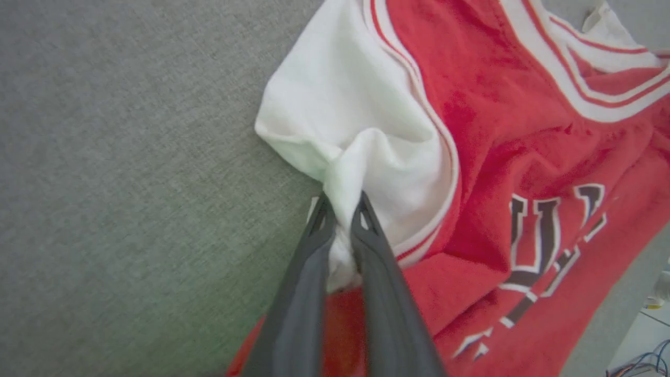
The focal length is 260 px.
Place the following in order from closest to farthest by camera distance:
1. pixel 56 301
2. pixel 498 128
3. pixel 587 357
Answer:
pixel 56 301, pixel 498 128, pixel 587 357

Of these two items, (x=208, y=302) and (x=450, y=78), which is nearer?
(x=208, y=302)

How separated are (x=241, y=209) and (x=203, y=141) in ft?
0.096

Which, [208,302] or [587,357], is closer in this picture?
[208,302]

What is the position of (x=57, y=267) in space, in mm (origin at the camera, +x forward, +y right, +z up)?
(80, -94, -30)

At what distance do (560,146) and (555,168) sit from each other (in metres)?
0.017

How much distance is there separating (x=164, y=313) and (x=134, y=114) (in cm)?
7.3

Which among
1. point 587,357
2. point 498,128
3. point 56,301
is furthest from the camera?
point 587,357

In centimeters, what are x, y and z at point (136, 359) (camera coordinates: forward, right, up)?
(8.4, -6.9, -6.3)

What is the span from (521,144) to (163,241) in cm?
16.9

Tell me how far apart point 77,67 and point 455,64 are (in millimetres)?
166

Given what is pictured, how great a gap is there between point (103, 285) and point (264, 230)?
5.7cm

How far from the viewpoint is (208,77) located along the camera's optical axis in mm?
99

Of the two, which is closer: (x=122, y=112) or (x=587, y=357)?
(x=122, y=112)

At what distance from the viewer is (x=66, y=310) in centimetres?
8.0

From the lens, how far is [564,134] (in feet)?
0.462

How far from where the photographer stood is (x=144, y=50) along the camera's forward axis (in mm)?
95

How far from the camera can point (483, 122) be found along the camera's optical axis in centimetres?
12.3

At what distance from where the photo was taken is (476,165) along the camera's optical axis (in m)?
0.119

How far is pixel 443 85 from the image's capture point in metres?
0.130

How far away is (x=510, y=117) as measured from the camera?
0.127m

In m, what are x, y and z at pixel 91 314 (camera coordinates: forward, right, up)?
(0.082, -0.083, -0.046)

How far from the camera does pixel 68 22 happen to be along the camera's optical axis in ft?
0.293
